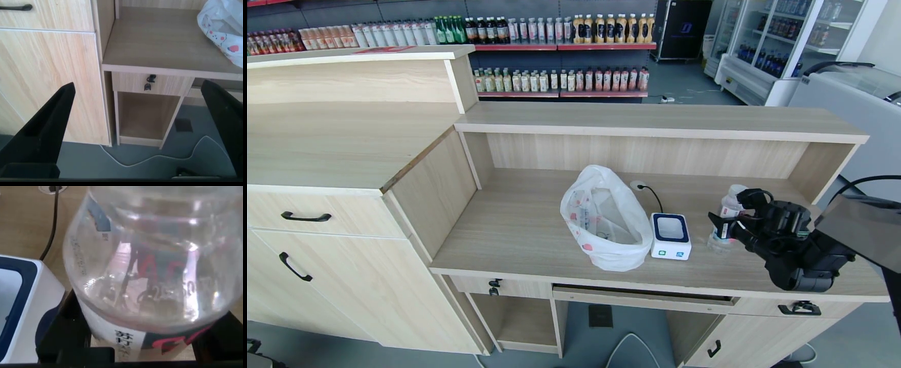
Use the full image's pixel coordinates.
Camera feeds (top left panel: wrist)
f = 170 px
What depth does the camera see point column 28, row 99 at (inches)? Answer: around 28.3 inches
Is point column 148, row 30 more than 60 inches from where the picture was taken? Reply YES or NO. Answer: NO
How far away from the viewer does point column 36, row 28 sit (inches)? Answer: around 18.5 inches
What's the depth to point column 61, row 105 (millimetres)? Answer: around 106 millimetres
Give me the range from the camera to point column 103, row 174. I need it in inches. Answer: around 38.3 inches
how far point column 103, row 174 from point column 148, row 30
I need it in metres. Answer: around 0.824 metres
